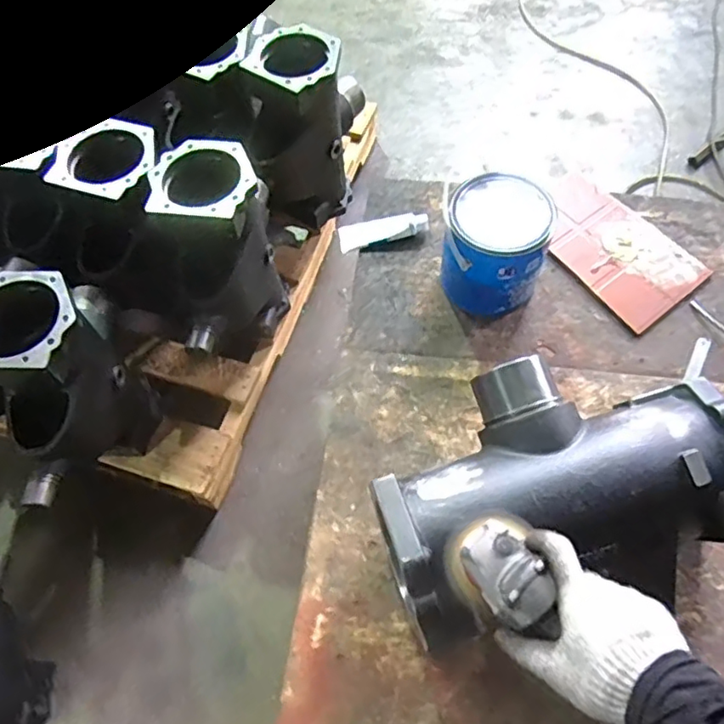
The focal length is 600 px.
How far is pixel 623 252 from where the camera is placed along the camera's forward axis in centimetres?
100.2

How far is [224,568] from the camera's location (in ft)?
4.159

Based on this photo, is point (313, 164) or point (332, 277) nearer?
point (313, 164)

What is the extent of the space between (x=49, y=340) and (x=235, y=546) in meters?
0.595

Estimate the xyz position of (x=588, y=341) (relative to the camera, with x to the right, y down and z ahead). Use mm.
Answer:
(352, -32, 932)

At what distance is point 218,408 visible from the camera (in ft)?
4.614

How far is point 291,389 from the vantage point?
1.487 metres

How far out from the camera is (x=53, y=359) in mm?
923

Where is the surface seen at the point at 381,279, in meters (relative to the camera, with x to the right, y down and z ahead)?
(0.034, -0.138, 1.008)

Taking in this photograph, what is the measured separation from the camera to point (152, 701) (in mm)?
1201

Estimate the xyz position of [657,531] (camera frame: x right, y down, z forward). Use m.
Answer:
(0.311, 0.179, 0.632)

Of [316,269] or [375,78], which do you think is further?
[375,78]

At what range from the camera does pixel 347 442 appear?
870 millimetres

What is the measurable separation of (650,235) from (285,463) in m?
0.901

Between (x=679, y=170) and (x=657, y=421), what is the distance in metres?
1.492

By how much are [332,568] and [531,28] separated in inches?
86.34

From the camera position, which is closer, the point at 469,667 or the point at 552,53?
the point at 469,667

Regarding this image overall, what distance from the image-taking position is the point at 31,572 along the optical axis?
3.927ft

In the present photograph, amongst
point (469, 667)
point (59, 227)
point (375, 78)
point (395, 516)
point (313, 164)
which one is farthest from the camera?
point (375, 78)

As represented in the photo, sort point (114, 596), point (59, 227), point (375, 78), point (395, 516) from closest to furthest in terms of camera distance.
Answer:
point (395, 516)
point (59, 227)
point (114, 596)
point (375, 78)

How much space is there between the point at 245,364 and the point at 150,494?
1.135 feet

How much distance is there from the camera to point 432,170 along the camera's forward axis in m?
1.843

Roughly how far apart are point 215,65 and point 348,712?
1188 mm
